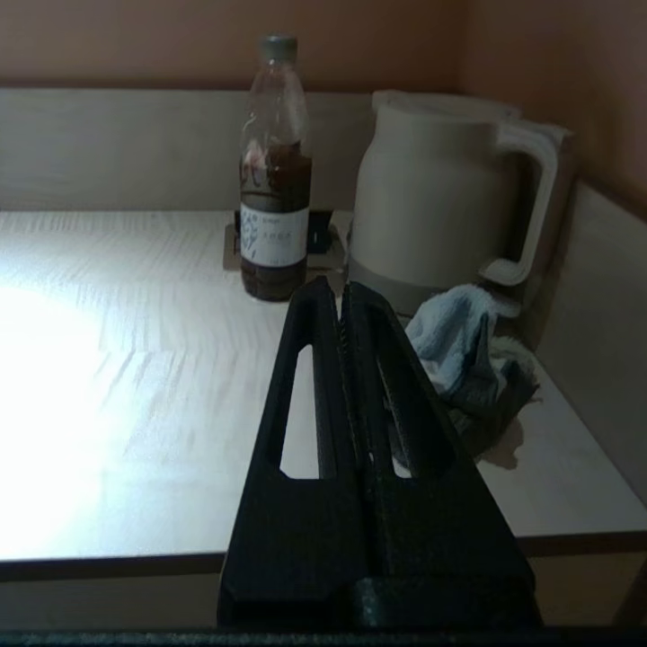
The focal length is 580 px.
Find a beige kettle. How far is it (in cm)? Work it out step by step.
Location: (436, 191)
Edge pixels: (355, 194), (551, 220)
Apparent size = √((551 − 355)² + (220 − 194)²) = 198 px
Physical size ≈ 16.8 cm
Depth = focal length × physical size / apparent size = 580 × 16.8 / 198 = 49.2 cm
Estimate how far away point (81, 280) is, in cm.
58.5
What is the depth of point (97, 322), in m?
0.520
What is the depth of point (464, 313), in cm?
38.5
